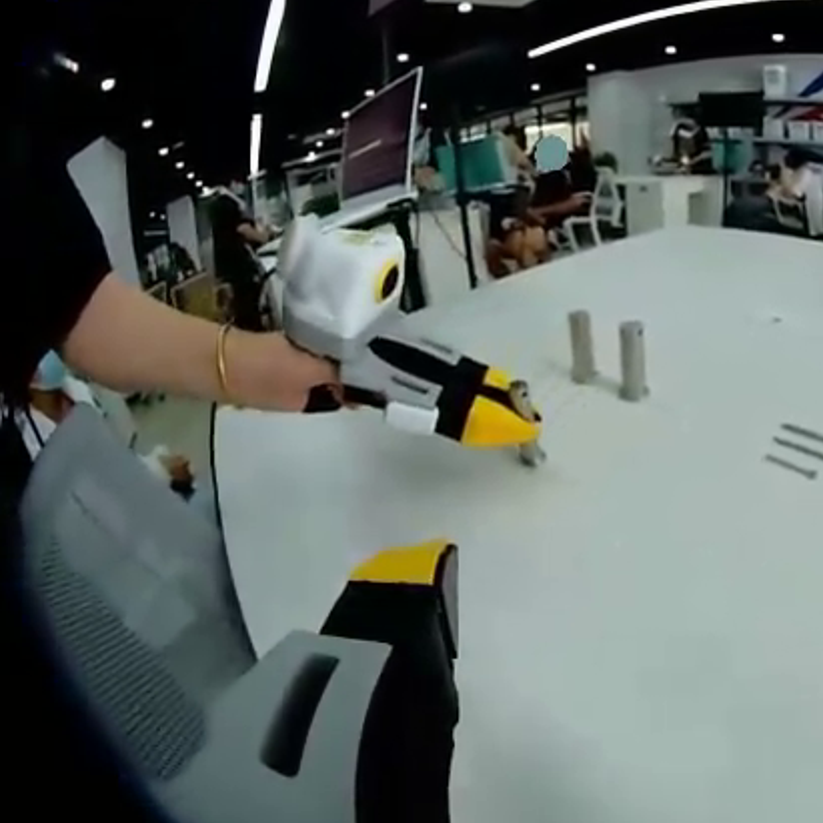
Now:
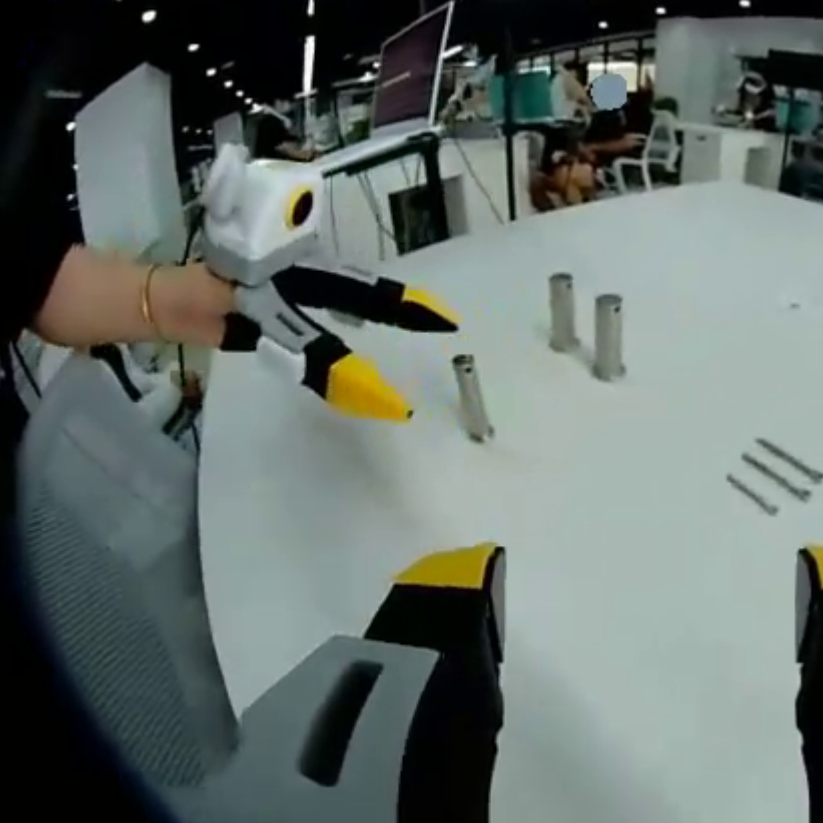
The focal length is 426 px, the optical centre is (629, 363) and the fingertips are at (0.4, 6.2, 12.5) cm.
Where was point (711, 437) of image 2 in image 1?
[741, 431]
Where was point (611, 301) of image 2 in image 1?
[634, 326]
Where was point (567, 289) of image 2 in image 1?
[586, 325]
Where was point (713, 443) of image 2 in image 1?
[745, 435]
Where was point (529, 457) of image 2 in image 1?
[580, 475]
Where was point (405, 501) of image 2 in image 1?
[463, 529]
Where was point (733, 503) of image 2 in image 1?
[772, 477]
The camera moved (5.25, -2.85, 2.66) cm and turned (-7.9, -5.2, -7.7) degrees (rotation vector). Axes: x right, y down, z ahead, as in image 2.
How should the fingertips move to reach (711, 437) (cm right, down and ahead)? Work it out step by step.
In image 1: (741, 431)
Lens distortion: small
Corrected for the turn = (741, 431) rotated by (7.9, 5.2, 7.7) degrees = (775, 390)
Shift in x = 775 - 711 = 64 px
Pixels from centre = 775 - 629 = 146 px
Depth = (focal length * move right - pixels from centre * move ahead) / shift = (426 * 5.25 - 146 * 2.66) / 64 = (2236.5 - 388.36) / 64 = 1848.14 / 64 = 28.9 cm
Right of the camera ≈ 5.7 cm
Down from the camera ≈ 5.2 cm
Offset = (right, down, depth) - fingertips = (5.7, 5.2, 28.9) - (0.4, 6.2, 12.5) = (5.3, -1.0, 16.4) cm
Between the fingers? no
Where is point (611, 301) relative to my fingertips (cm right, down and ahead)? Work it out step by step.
In image 1: (634, 326)
Lens distortion: small
Corrected for the turn = (634, 326) rotated by (7.9, 5.2, 7.7) degrees = (682, 269)
Shift in x = 682 - 611 = 71 px
Pixels from centre = 682 - 629 = 53 px
Depth = (focal length * move right - pixels from centre * move ahead) / shift = (426 * 5.25 - 53 * 2.66) / 71 = (2236.5 - 140.98) / 71 = 2095.52 / 71 = 29.5 cm
Right of the camera = (x - centre x) * depth / focal length = (611 - 629) * 29.5 / 426 = -1.2 cm
Down from the camera = (y - centre y) * depth / focal length = (301 - 363) * 29.5 / 426 = -4.3 cm
Offset = (right, down, depth) - fingertips = (-1.2, -4.3, 29.5) - (0.4, 6.2, 12.5) = (-1.6, -10.5, 17.0) cm
Between the fingers? no
